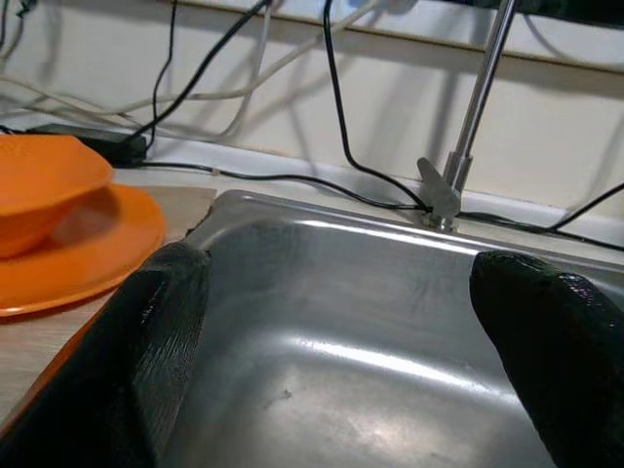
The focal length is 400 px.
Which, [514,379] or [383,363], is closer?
[514,379]

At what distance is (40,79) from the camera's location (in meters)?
0.522

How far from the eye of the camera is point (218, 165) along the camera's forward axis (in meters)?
0.520

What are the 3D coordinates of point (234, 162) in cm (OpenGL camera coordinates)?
(-10.1, 8.7, -52.0)

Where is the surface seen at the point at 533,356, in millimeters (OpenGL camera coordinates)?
(44, -26, -77)

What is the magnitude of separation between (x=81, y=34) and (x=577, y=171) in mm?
643

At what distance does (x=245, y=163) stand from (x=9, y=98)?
1.108 feet

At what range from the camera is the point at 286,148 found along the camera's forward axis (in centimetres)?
51.9

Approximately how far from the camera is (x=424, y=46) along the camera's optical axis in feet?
1.462

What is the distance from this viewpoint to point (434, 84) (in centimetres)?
46.0

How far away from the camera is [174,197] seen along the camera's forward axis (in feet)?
1.305

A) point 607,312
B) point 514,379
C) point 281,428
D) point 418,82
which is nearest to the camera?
point 607,312

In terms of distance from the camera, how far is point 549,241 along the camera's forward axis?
47.0cm

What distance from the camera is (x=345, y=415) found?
0.402 m

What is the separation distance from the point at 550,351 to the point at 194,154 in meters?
0.508

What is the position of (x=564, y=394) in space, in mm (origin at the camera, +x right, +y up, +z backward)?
(45, -30, -68)

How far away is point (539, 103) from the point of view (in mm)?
448

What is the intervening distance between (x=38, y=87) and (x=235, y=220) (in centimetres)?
35.9

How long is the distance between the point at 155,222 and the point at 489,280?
29.5cm

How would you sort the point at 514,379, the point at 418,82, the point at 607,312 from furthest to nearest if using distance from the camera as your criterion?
1. the point at 418,82
2. the point at 514,379
3. the point at 607,312

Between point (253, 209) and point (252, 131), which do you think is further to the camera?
point (252, 131)

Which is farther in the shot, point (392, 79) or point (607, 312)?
point (392, 79)
